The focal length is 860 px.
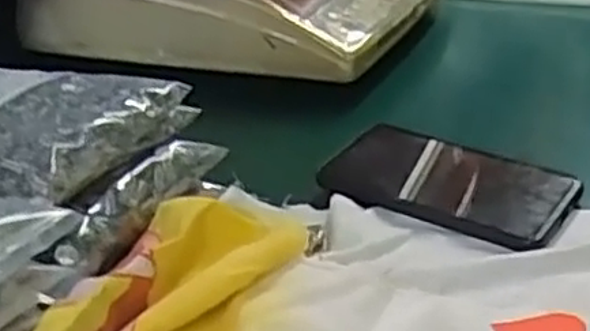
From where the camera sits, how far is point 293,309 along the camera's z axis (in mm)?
465

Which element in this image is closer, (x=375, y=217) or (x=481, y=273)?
(x=481, y=273)

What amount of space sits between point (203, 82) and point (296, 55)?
0.09m

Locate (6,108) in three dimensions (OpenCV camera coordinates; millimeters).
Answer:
(-151, -30, 497)

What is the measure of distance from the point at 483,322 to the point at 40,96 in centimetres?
27.5

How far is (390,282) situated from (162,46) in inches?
14.57

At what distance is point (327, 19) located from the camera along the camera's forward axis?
730mm

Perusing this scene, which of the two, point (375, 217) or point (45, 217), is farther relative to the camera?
point (375, 217)

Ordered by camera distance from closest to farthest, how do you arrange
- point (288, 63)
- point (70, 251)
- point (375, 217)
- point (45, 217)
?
point (45, 217)
point (70, 251)
point (375, 217)
point (288, 63)

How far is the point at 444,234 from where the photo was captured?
0.52 meters

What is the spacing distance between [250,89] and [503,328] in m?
0.37

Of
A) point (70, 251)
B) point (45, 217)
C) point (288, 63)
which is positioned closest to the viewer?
point (45, 217)

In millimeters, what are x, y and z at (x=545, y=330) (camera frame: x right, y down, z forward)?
(128, 85, 427)

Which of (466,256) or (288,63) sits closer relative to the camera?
(466,256)

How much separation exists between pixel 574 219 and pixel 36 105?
0.31m

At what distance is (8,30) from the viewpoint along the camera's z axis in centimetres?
82.3

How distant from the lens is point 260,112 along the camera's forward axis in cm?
74.0

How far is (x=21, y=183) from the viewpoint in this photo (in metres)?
0.46

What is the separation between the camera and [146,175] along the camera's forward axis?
0.53m

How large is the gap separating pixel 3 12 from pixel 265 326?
47.9 centimetres

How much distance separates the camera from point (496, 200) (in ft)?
1.72

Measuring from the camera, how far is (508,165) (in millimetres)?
553

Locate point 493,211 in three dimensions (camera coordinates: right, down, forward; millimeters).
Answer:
(121, 28, 514)
